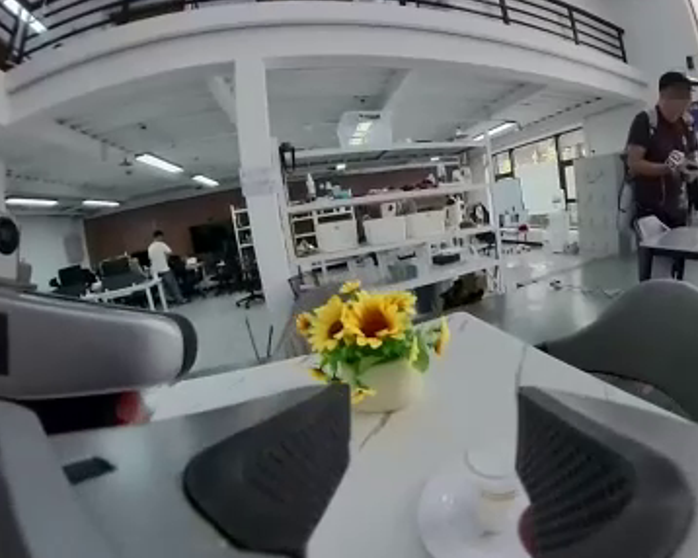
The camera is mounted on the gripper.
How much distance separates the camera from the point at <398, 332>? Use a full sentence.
The point at <398, 332> lies at roughly 38 cm from the camera.

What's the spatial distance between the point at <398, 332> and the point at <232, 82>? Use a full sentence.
The distance from the point at <398, 332> to the point at <232, 82> is 360 cm.

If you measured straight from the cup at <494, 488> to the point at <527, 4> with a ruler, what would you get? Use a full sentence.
The cup at <494, 488> and the point at <527, 4> sit about 460 cm from each other.

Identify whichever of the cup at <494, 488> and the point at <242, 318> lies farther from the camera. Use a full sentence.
Looking at the cup at <494, 488> and the point at <242, 318>, the one further back is the point at <242, 318>.

